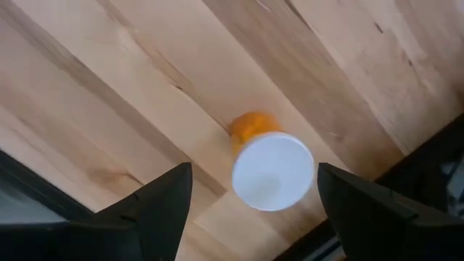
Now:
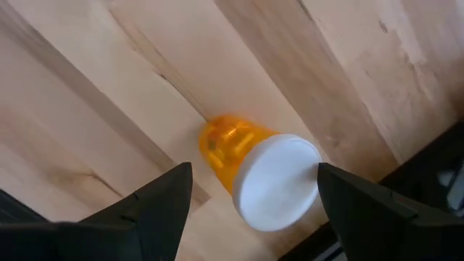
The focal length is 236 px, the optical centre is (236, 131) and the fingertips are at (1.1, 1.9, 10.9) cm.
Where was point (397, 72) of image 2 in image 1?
[396, 68]
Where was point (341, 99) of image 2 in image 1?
[342, 98]
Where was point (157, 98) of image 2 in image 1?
[177, 108]
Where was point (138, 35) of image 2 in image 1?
[156, 54]
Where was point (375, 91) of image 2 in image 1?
[375, 88]
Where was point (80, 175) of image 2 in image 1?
[117, 175]
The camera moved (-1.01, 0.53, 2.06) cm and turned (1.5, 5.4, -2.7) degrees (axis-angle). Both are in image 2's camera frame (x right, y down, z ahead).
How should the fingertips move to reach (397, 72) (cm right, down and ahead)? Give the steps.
In image 1: (396, 68)
Lens distortion: small
Corrected for the turn = (396, 68) rotated by (-1.5, -5.4, 2.7) degrees = (367, 85)
Parallax in x = 367 − 397 = -30 px
Pixels from centre = 367 − 236 = 131 px
Depth = (focal length × move right − pixels from centre × move ahead) ÷ parallax = (236 × (-1.01) − 131 × 2.06) ÷ (-30) = (-238.36 − 269.86) ÷ (-30) = -508.22 ÷ (-30) = 16.9 cm
Right of the camera ≈ 11.7 cm
Down from the camera ≈ -4.3 cm
From the fingertips = (right, down, depth) − fingertips = (11.7, -4.3, 16.9) − (1.1, 1.9, 10.9) = (10.6, -6.2, 6.0) cm
Between the fingers? no
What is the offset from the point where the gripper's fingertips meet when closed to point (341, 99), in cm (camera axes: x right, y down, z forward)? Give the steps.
In image 1: (342, 98)
Lens distortion: small
Corrected for the turn = (342, 98) rotated by (-1.5, -5.4, 2.7) degrees = (317, 110)
Parallax in x = 317 − 341 = -24 px
Pixels from centre = 317 − 236 = 81 px
Depth = (focal length × move right − pixels from centre × move ahead) ÷ parallax = (236 × (-1.01) − 81 × 2.06) ÷ (-24) = (-238.36 − 166.86) ÷ (-24) = -405.22 ÷ (-24) = 16.9 cm
Right of the camera = (x − centre x) × depth ÷ focal length = (341 − 236) × 16.9 ÷ 236 = 7.5 cm
Down from the camera = (y − centre y) × depth ÷ focal length = (99 − 131) × 16.9 ÷ 236 = -2.3 cm
From the fingertips = (right, down, depth) − fingertips = (7.5, -2.3, 16.9) − (1.1, 1.9, 10.9) = (6.4, -4.2, 6.0) cm
Between the fingers? no
